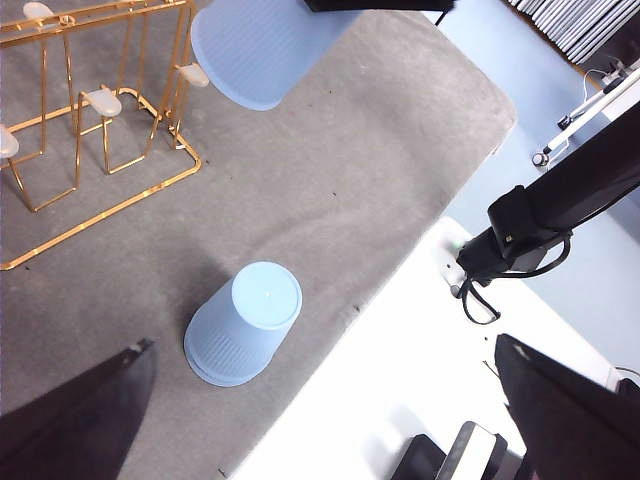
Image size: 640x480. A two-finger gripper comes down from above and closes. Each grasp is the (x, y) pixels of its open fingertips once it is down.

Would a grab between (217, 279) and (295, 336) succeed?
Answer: Yes

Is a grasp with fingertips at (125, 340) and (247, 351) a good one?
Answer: No

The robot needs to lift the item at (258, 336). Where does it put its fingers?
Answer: [[208, 284], [290, 349]]

